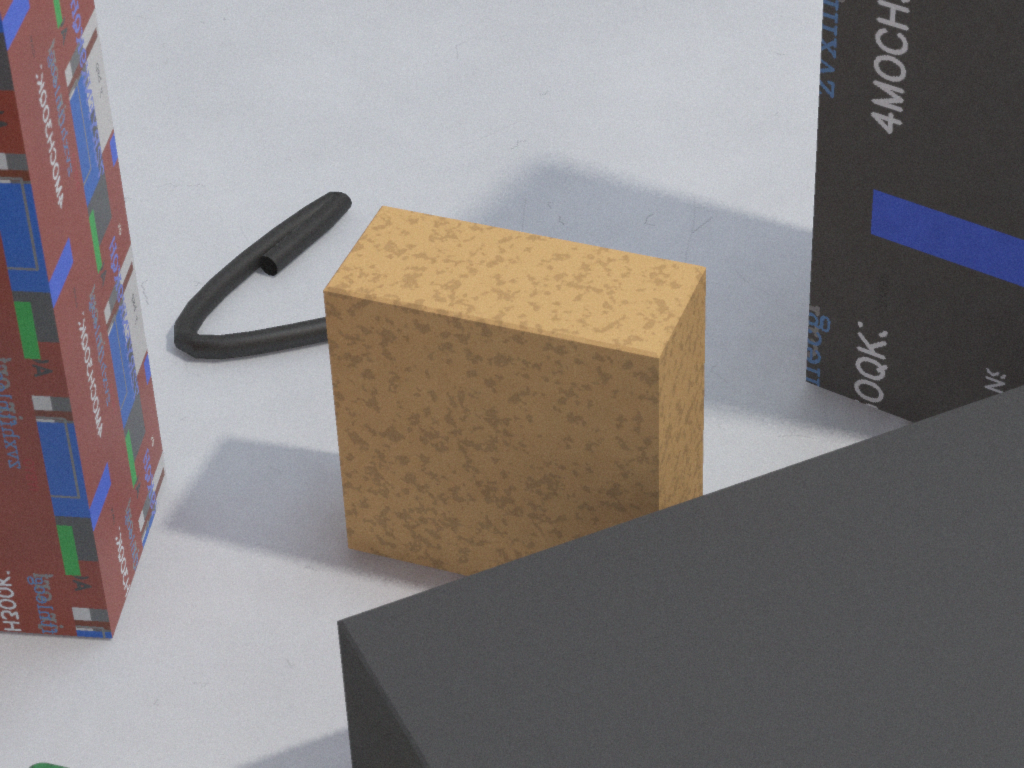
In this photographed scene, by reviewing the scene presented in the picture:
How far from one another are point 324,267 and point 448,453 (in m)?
0.138

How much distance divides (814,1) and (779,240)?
5.09 inches

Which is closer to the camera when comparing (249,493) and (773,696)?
(773,696)

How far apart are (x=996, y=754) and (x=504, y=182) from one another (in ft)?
0.965

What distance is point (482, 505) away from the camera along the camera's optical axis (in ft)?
2.059

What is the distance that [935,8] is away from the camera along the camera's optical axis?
1.993 ft

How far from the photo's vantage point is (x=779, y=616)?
1.845ft

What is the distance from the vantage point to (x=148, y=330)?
72.5 centimetres

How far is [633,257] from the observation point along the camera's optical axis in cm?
60.8

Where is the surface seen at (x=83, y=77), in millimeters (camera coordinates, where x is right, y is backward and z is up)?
(-93, -583, 67)

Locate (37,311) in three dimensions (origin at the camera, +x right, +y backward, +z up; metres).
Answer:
(-0.101, -0.571, 0.015)

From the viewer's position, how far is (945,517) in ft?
1.918

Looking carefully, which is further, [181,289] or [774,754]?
[181,289]

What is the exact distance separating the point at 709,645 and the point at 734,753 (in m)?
0.031

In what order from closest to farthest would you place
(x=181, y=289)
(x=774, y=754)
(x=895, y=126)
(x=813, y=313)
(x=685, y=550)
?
(x=774, y=754) < (x=685, y=550) < (x=895, y=126) < (x=813, y=313) < (x=181, y=289)

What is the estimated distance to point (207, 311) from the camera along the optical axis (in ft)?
2.378

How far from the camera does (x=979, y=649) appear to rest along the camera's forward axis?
1.814ft
